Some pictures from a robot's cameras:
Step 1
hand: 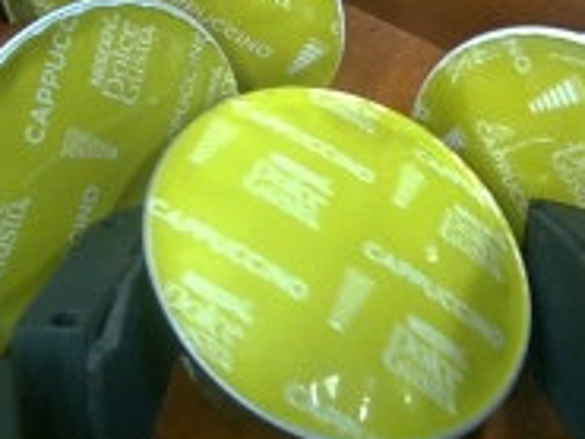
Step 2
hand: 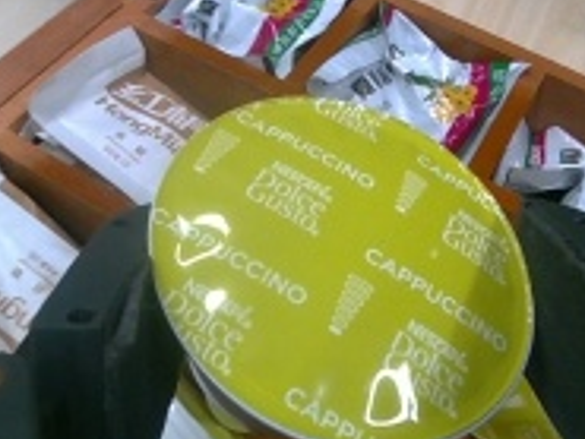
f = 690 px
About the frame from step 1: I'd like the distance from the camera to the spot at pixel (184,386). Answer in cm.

about 11.7 cm

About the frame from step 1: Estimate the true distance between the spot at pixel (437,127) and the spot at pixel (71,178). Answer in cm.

about 5.3 cm

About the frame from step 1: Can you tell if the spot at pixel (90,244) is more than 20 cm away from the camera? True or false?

false

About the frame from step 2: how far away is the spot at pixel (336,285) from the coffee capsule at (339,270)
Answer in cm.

about 0.2 cm

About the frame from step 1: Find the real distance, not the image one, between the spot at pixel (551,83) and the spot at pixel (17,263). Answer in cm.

about 7.3 cm

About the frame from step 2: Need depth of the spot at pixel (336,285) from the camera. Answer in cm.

about 8.9 cm

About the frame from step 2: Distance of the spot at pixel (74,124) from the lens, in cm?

about 20.4 cm

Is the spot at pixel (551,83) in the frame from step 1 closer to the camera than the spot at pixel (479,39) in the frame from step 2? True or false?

true

